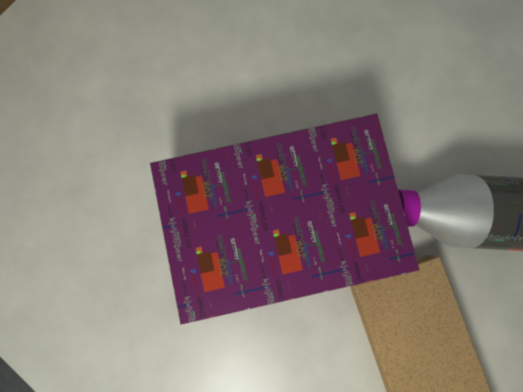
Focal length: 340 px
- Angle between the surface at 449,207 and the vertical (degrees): 60°
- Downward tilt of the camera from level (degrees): 84°
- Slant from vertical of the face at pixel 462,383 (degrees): 90°
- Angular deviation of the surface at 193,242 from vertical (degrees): 90°
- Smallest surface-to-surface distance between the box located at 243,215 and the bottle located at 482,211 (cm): 0.6 centimetres
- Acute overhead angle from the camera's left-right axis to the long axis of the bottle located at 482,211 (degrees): 3°
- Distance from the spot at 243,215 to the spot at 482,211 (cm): 17.5 centimetres
